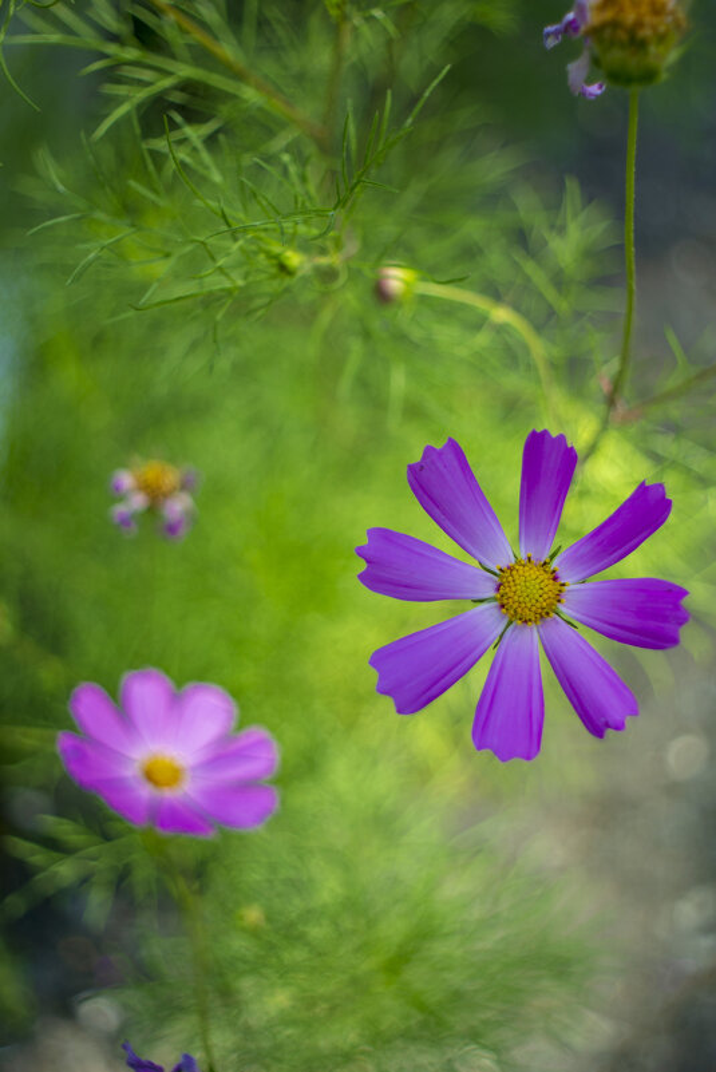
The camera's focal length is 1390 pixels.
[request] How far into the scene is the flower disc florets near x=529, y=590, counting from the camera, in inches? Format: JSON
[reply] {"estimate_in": 11.8}
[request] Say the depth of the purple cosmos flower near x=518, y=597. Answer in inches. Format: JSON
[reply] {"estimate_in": 11.8}
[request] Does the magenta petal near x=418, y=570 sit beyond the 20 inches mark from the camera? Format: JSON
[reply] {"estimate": false}
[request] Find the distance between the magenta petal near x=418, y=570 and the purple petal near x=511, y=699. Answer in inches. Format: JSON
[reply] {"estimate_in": 1.2}
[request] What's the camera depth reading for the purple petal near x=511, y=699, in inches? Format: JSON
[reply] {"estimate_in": 10.9}
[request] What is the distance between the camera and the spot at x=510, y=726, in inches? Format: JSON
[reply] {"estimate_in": 10.8}
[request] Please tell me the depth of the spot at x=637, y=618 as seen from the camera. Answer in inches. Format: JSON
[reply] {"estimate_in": 10.9}
